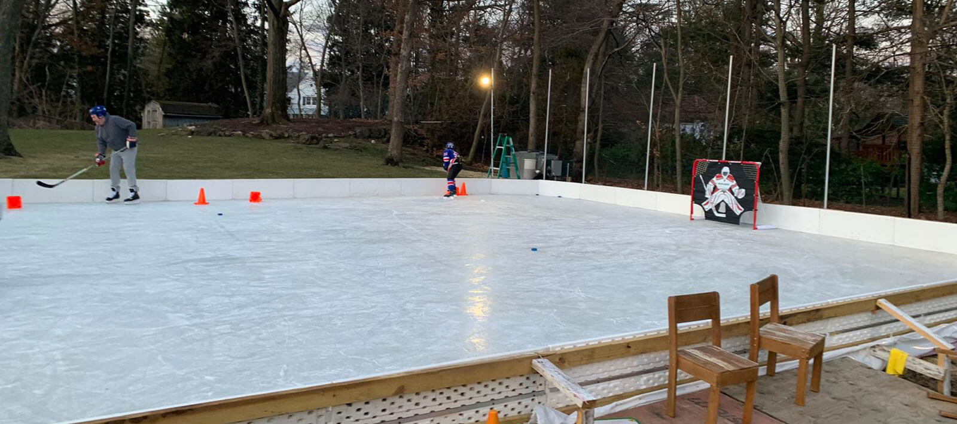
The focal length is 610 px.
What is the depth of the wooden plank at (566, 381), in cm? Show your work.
Edge pixels: (532, 359), (594, 407)
Real size ≈ 35.7 cm
Apparent size = sqrt((594 - 532)^2 + (407 - 359)^2) = 78 px
Depth = focal length * real size / apparent size = 610 * 35.7 / 78 = 279.2 cm
